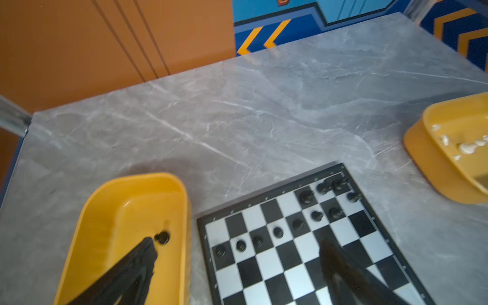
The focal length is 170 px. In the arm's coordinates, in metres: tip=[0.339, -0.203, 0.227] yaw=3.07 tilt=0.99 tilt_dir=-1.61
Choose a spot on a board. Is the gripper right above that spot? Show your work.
Board: pixel (266, 263)
Going straight down, the gripper lands at: (243, 252)
Error right in the image ≈ 0.034 m
Error up in the image ≈ -0.015 m
Image right, in the arm's axes = (cos(yaw), sin(yaw)) = (cos(3.07), sin(3.07)) = (-0.997, 0.072)
Image up, in the arm's axes = (-sin(yaw), cos(yaw)) = (-0.072, -0.997)
Move = error right × image right + error up × image up = 0.034 × (-0.997, 0.072) + (-0.015) × (-0.072, -0.997) = (-0.033, 0.017) m
Target = tip + move = (0.339, -0.203) + (-0.033, 0.017) = (0.306, -0.186) m
Length of the move = √((-0.033)² + 0.017²) = 0.037 m
Lined up (within 0.02 m)? 0.037 ≥ 0.02, so no
